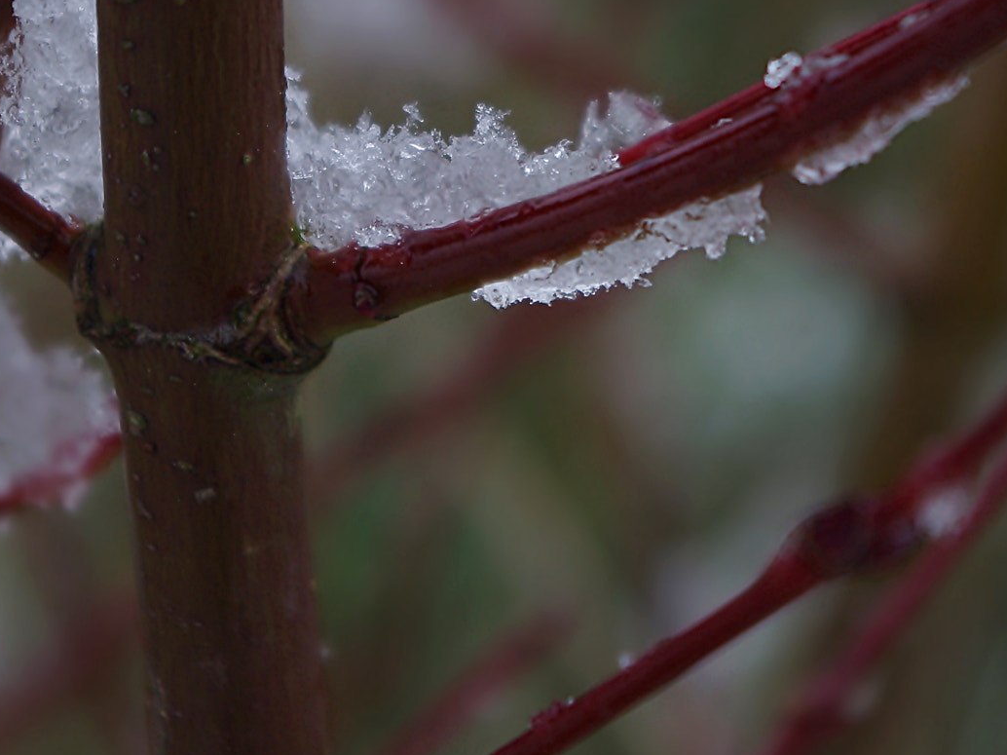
Question: Report the longest visible dimension of the melting ice at column 486, row 178. [m]
Answer: 0.024

